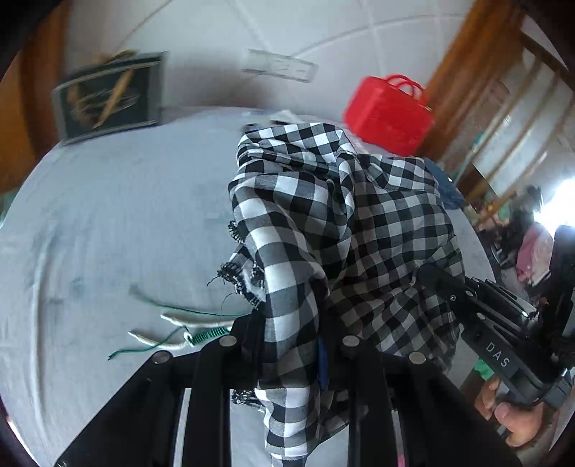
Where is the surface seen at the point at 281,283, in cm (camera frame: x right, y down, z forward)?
(-0.3, 1.6, 8.5)

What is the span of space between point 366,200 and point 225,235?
238mm

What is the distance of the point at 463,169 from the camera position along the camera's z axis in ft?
4.147

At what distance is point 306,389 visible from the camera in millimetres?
75

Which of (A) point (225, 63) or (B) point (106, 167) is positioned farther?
(A) point (225, 63)

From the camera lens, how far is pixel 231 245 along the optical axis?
0.321 m

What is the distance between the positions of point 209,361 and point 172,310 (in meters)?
0.220

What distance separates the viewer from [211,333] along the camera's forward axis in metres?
0.239

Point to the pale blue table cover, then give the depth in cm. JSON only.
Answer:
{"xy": [125, 215], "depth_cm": 28.7}

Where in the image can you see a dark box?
[108,97]

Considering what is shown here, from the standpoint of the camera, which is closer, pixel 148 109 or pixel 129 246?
pixel 129 246

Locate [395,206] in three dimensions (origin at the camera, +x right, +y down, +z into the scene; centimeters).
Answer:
(7.6, -2.4, 14.4)

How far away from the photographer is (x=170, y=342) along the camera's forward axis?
216 millimetres

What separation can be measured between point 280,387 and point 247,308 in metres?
0.213

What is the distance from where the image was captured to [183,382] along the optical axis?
0.060m

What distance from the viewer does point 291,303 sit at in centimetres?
8.3

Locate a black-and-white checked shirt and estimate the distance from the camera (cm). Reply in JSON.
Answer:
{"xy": [323, 215], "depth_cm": 11.8}

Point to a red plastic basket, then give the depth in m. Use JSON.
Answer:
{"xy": [387, 114], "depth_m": 0.588}

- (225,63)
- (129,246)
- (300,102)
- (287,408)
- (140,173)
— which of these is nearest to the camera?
(287,408)

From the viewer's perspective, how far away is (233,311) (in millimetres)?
271

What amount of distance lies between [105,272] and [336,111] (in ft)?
2.965
